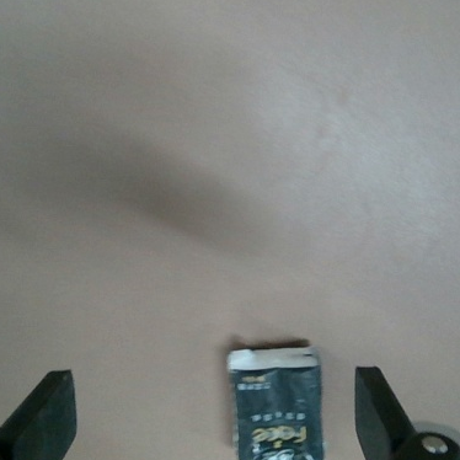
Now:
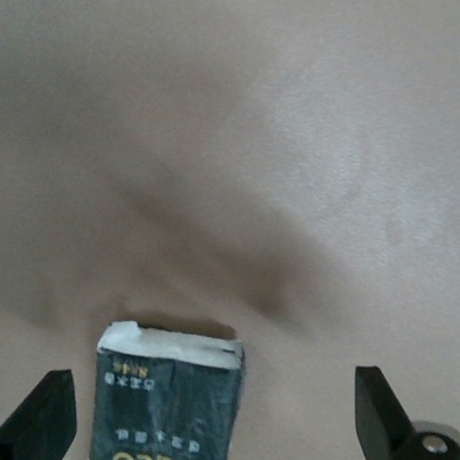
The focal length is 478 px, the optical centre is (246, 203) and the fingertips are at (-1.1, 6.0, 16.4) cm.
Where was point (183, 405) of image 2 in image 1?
[289, 393]
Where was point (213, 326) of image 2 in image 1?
[294, 340]
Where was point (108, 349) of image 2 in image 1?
[236, 369]
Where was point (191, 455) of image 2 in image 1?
[299, 422]
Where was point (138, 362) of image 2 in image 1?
[257, 373]
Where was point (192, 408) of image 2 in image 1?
[295, 394]
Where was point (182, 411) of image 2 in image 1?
[289, 397]
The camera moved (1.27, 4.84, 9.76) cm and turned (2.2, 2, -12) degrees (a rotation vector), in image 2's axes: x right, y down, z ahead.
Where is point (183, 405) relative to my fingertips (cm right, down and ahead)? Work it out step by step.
In image 1: (289, 393)
Lens distortion: small
Corrected for the turn = (289, 393) rotated by (-2.2, -2, 12) degrees = (230, 417)
Parallax in x = 230 - 183 = 47 px
Pixels from centre = 230 - 246 = -16 px
Depth = (focal length * move right - pixels from centre * move ahead) / parallax = (478 * 1.27 - (-16) * 9.76) / 47 = (607.06 - (-156.16)) / 47 = 763.22 / 47 = 16.2 cm
Right of the camera = (x - centre x) * depth / focal length = (183 - 246) * 16.2 / 478 = -2.1 cm
Down from the camera = (y - centre y) * depth / focal length = (405 - 203) * 16.2 / 478 = 6.8 cm
From the fingertips = (right, down, depth) - fingertips = (-2.1, 6.8, 16.2) - (-1.1, 6.0, 16.4) = (-1.0, 0.8, -0.2) cm
Would closing now pinch that exact spot? yes
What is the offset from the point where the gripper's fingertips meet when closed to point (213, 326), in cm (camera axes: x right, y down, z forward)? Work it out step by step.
In image 1: (294, 340)
Lens distortion: small
Corrected for the turn = (294, 340) rotated by (-2.2, -2, 12) degrees = (246, 365)
Parallax in y = 365 - 326 = 39 px
Pixels from centre = 365 - 203 = 162 px
Depth = (focal length * move down - pixels from centre * move ahead) / parallax = (478 * 4.84 - 162 * 9.76) / 39 = (2313.52 - 1581.12) / 39 = 732.4 / 39 = 18.8 cm
Right of the camera = (x - centre x) * depth / focal length = (213 - 246) * 18.8 / 478 = -1.3 cm
Down from the camera = (y - centre y) * depth / focal length = (326 - 203) * 18.8 / 478 = 4.8 cm
From the fingertips = (right, down, depth) - fingertips = (-1.3, 4.8, 18.8) - (-1.1, 6.0, 16.4) = (-0.2, -1.2, 2.4) cm
Would closing now pinch that exact spot? no
